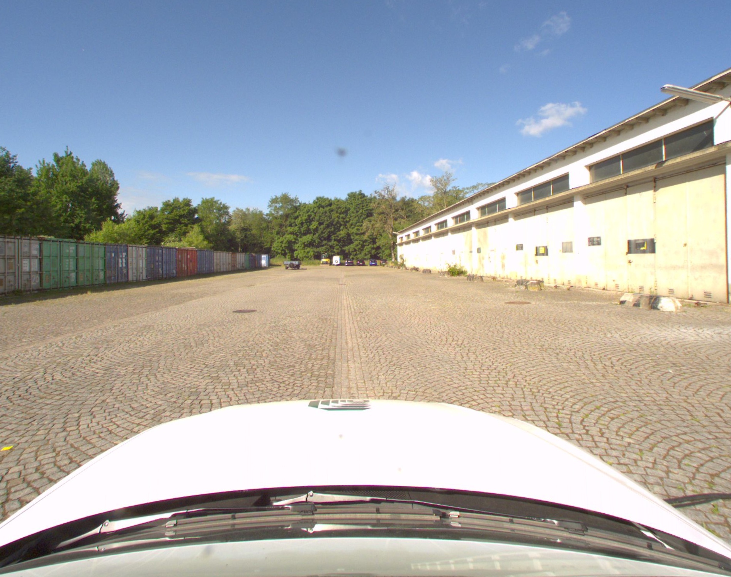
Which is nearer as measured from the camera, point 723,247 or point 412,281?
point 723,247

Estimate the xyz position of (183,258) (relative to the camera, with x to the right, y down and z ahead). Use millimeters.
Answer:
(-16503, -2662, 32335)

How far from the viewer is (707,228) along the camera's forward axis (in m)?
10.7

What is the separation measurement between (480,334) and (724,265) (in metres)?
7.73

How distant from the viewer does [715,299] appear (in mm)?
10650

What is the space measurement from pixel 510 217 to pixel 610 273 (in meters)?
8.07

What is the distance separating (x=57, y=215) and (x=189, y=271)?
79.4 ft

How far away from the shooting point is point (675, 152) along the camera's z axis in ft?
37.8

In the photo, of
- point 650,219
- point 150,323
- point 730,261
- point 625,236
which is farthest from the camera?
point 625,236

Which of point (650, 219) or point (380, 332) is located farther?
point (650, 219)

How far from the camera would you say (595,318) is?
8598 millimetres

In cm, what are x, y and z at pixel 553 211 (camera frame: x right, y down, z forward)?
(850, -355, 1776)

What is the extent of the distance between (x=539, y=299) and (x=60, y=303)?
16.6 metres

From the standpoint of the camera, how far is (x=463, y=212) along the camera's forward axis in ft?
97.9

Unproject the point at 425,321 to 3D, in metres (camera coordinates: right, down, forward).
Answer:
(1.35, 0.74, 9.01)

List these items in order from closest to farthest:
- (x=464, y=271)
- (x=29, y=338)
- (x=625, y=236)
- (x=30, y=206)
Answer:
(x=29, y=338) → (x=625, y=236) → (x=464, y=271) → (x=30, y=206)

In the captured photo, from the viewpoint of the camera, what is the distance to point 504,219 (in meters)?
22.9

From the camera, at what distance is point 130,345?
6.52 meters

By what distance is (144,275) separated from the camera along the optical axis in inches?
1010

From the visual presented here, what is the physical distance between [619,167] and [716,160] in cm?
354

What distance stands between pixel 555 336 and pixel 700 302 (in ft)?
22.4

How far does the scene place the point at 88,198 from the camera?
44313 millimetres
